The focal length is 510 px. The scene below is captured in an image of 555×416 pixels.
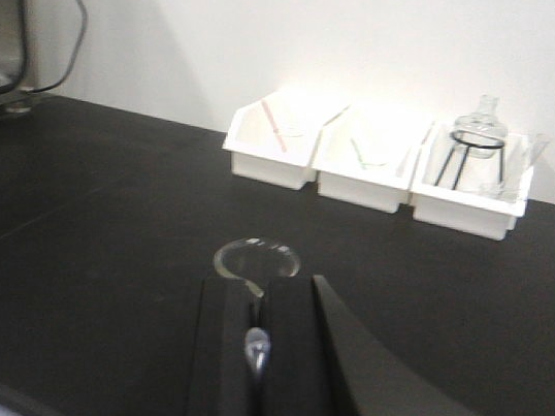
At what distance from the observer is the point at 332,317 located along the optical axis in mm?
103

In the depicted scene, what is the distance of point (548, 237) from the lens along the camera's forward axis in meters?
0.81

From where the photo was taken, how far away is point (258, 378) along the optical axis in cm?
8.9

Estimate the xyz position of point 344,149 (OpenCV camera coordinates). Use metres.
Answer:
(0.123, -0.109, 0.939)

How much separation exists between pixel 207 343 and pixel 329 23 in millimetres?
953

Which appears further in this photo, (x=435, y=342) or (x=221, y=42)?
(x=221, y=42)

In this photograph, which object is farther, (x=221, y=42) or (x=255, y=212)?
(x=221, y=42)

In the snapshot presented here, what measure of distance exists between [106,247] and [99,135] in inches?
18.24

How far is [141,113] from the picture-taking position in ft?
3.97

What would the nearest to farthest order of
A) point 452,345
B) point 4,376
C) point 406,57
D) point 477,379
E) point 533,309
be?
point 4,376
point 477,379
point 452,345
point 533,309
point 406,57

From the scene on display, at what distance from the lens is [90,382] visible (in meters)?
0.46

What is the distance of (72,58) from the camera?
1215mm

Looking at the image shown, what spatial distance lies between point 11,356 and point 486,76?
2.720 ft

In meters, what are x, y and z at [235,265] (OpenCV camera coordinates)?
(-0.040, 0.055, 0.487)

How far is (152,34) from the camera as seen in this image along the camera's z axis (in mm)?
1118

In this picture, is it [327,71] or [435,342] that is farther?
[327,71]

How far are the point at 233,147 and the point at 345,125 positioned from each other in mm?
207

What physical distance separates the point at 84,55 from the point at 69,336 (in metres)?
0.91

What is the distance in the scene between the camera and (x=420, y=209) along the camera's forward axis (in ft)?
2.64

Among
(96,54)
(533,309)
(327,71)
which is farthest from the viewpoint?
(96,54)

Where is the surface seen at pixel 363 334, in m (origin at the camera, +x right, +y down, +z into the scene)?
(0.016, 0.024, 0.098)

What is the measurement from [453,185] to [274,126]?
35.0 centimetres

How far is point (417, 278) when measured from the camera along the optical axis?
0.66 metres
